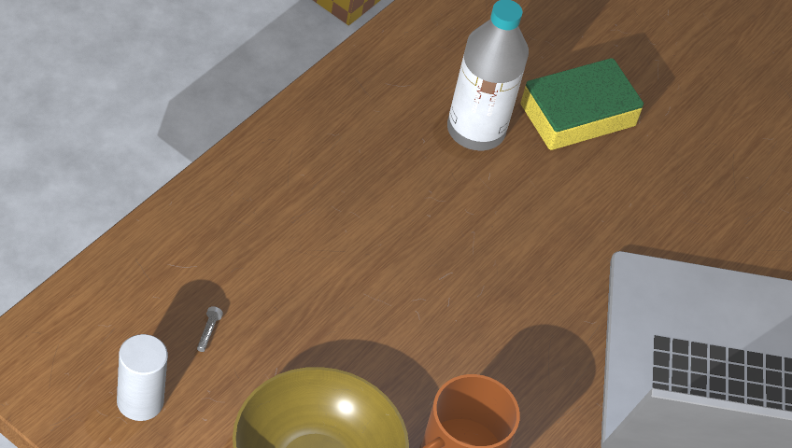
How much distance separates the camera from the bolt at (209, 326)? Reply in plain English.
Looks like 191 centimeters.
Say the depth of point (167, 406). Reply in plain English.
Point (167, 406) sits about 187 centimeters away.
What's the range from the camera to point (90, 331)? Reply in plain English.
Point (90, 331) sits about 190 centimeters away.
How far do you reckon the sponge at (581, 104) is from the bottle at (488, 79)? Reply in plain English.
I get 14 centimeters.
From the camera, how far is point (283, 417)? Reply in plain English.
186 centimeters from the camera.
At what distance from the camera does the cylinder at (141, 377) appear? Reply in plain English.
It's about 179 centimeters away.
